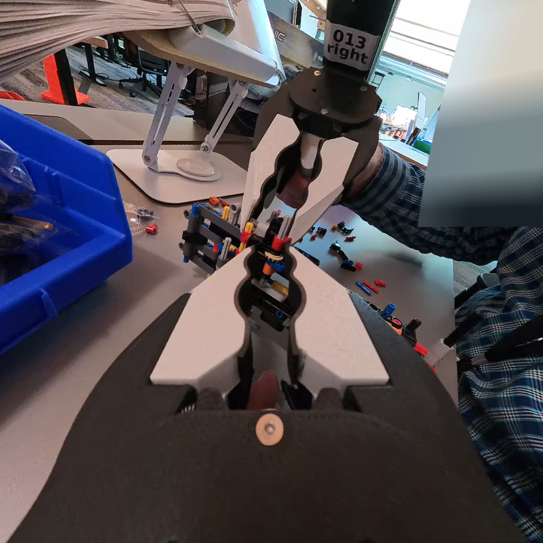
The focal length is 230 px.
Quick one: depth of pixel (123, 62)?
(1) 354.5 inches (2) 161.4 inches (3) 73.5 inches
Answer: (2)
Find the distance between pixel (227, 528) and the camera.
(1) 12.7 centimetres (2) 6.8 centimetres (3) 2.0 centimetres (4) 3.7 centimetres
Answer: (4)
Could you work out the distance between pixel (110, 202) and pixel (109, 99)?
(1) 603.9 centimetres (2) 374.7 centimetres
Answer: (2)
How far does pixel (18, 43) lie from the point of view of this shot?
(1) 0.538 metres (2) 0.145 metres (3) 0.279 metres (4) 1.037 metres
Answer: (2)
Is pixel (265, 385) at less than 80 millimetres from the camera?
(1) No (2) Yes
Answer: (1)
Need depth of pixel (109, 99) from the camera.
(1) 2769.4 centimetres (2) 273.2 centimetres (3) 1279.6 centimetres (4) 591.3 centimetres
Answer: (2)
